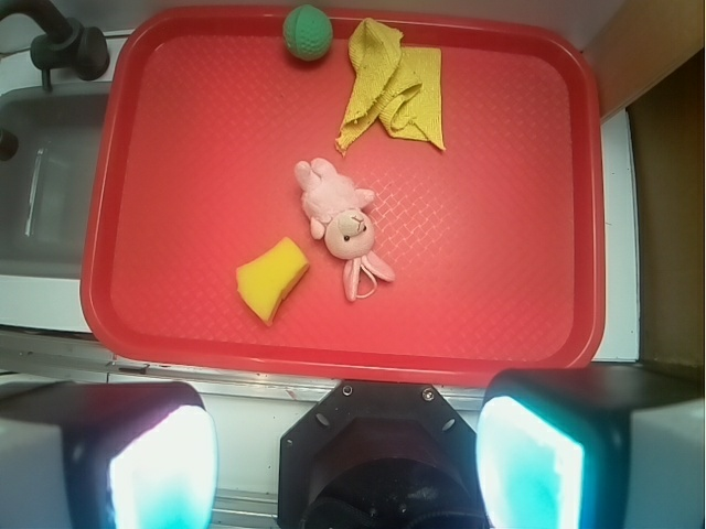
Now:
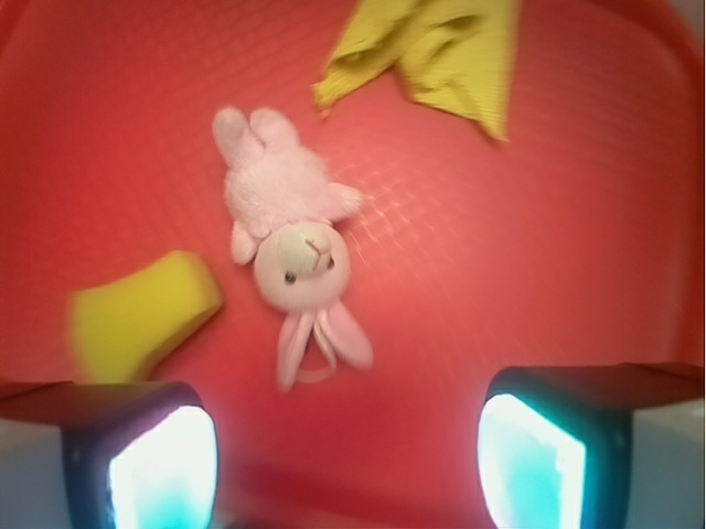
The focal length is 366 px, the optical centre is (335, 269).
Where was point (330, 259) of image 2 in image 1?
[364, 226]
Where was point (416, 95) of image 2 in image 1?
[392, 133]
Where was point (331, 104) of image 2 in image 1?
[346, 148]
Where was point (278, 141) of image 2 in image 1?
[327, 173]
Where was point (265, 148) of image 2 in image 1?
[321, 178]
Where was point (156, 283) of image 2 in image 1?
[278, 255]
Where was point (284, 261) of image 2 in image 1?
[342, 230]
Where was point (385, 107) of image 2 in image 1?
[376, 143]
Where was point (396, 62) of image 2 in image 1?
[377, 117]
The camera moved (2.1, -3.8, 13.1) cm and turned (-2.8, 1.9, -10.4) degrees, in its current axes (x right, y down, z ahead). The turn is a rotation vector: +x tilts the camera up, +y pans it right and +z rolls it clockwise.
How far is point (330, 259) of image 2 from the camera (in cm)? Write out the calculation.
Same point in image 1: (364, 226)
Lens distortion: small
Without the rotation = (364, 226) rotated by (2.8, -1.9, 10.4) degrees = (361, 213)
Parallax in y = 213 - 259 = -46 px
Pixels from centre = 213 - 269 = -56 px
Depth = (focal length × move down - pixels from centre × move ahead) / parallax = (366 × (-3.8) - (-56) × 13.1) / (-46) = (-1390.8 - (-733.6)) / (-46) = -657.2 / (-46) = 14.3 cm
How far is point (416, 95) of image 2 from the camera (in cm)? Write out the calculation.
Same point in image 1: (392, 133)
Lens distortion: small
Without the rotation = (392, 133) rotated by (2.8, -1.9, 10.4) degrees = (406, 125)
Parallax in y = 125 - 95 = 30 px
Pixels from centre = 125 - 269 = -144 px
Depth = (focal length × move down - pixels from centre × move ahead) / parallax = (366 × (-3.8) - (-144) × 13.1) / 30 = (-1390.8 - (-1886.4)) / 30 = 495.6 / 30 = 16.5 cm
